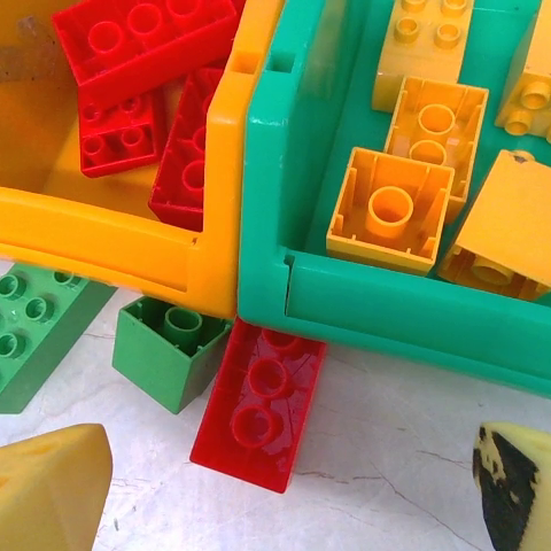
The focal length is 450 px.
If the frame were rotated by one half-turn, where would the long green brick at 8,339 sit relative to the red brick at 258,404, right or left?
Right.
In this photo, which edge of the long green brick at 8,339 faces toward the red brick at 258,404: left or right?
Right.
